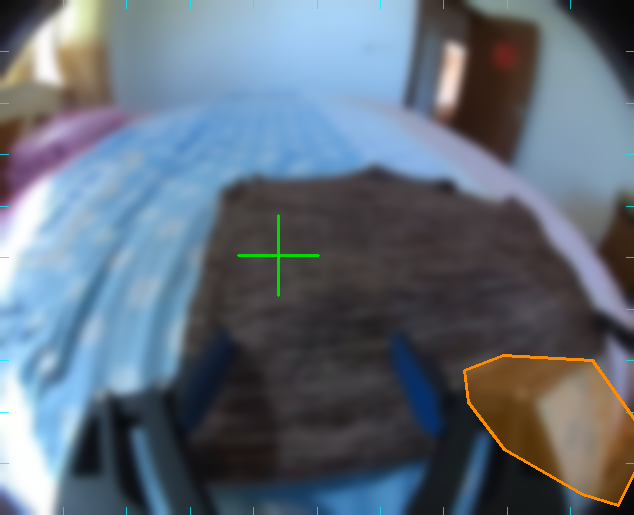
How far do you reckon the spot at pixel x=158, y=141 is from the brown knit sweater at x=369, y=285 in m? 0.514 m.
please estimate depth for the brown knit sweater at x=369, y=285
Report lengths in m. 0.143 m.
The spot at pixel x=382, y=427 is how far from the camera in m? 0.092 m.
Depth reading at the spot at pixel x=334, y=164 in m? 0.292 m.
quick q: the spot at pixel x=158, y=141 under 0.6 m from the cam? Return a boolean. True
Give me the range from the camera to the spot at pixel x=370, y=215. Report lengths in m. 0.201 m.
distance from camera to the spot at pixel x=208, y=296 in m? 0.137 m.
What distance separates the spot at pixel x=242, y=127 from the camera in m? 0.431 m.
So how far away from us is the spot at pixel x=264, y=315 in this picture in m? 0.127 m.
